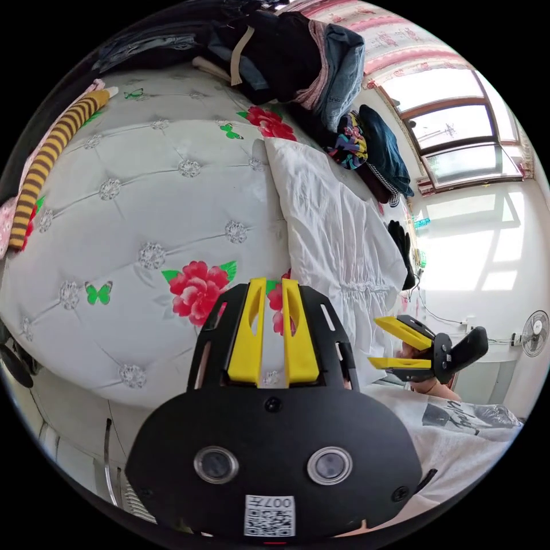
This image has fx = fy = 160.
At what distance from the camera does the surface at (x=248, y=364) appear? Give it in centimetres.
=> 6.5
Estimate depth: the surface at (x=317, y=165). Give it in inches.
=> 12.4
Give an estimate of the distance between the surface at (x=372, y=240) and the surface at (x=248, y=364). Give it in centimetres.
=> 44.6
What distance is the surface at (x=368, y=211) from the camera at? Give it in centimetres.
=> 37.4
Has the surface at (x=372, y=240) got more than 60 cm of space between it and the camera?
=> no
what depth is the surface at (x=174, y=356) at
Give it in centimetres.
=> 14.1
